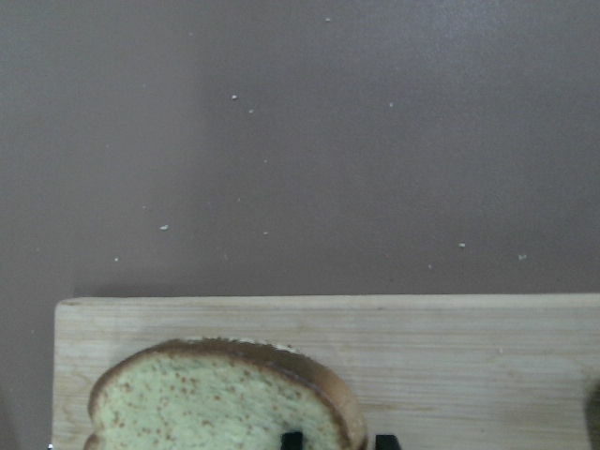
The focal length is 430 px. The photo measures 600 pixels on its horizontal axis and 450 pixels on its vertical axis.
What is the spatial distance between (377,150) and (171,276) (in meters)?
0.111

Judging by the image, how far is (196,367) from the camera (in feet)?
0.522

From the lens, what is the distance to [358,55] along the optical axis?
19.5 centimetres

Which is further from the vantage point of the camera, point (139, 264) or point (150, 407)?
point (139, 264)

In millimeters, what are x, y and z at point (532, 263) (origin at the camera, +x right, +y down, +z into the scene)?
(91, 16, 171)

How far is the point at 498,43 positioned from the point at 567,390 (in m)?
0.138

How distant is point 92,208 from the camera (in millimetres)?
217

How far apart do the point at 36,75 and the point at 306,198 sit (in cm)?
16.5

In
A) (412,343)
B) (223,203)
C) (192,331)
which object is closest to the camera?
(412,343)

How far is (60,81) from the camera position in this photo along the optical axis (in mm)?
229

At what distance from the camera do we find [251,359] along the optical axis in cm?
15.6

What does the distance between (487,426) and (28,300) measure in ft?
0.715

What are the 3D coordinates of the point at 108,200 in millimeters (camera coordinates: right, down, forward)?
(-96, -12, 216)

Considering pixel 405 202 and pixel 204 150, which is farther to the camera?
pixel 204 150

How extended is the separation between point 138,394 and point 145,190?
3.73 inches

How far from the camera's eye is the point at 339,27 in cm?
19.9

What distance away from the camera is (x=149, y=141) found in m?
0.214

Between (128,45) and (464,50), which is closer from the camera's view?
(464,50)

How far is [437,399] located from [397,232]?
0.066 meters

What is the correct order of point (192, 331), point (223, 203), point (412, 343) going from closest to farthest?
1. point (412, 343)
2. point (192, 331)
3. point (223, 203)

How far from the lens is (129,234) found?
0.212m

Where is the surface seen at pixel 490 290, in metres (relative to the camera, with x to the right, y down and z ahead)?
(0.076, 0.027, 0.173)

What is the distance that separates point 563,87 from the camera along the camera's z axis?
0.575 feet
